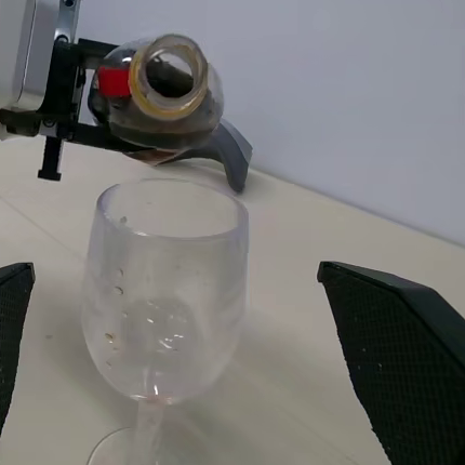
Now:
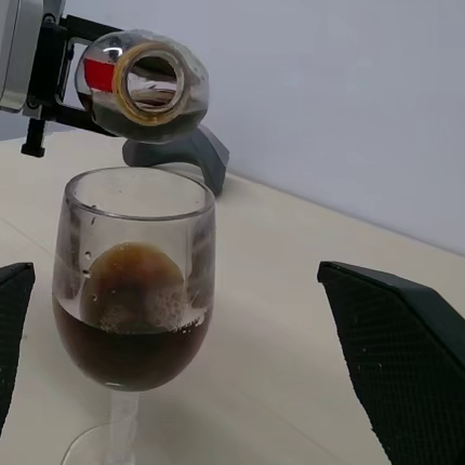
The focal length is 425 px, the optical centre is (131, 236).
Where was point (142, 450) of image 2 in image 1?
[165, 455]
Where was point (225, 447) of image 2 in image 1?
[247, 453]
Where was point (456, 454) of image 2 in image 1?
on the gripper
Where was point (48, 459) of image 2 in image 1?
[73, 461]
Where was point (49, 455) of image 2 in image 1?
[74, 458]
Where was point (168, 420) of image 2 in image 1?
[190, 424]
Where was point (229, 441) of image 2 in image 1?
[252, 448]
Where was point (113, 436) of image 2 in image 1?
[137, 441]
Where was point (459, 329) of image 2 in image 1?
on the gripper
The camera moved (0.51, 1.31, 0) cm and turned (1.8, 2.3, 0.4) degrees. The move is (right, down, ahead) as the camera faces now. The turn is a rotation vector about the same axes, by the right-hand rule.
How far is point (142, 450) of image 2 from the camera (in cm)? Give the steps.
In image 1: (165, 455)
Lens distortion: small
Without the rotation = (165, 455) rotated by (-1.8, -2.3, -0.4) degrees = (150, 471)
Parallax in y = 471 - 450 = 21 px
Pixels from centre = 471 - 236 = 235 px
Depth = (focal length * move down - pixels from centre * move ahead) / parallax = (425 * 1.31 - 235 * 0) / 21 = (556.75 - 0) / 21 = 556.75 / 21 = 26.5 cm
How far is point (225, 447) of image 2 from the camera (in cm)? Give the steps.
In image 1: (247, 453)
Lens distortion: small
Without the rotation = (247, 453) rotated by (-1.8, -2.3, -0.4) degrees = (232, 467)
Parallax in y = 467 - 447 = 20 px
Pixels from centre = 467 - 236 = 231 px
Depth = (focal length * move down - pixels from centre * move ahead) / parallax = (425 * 1.31 - 231 * 0) / 20 = (556.75 - 0) / 20 = 556.75 / 20 = 27.8 cm
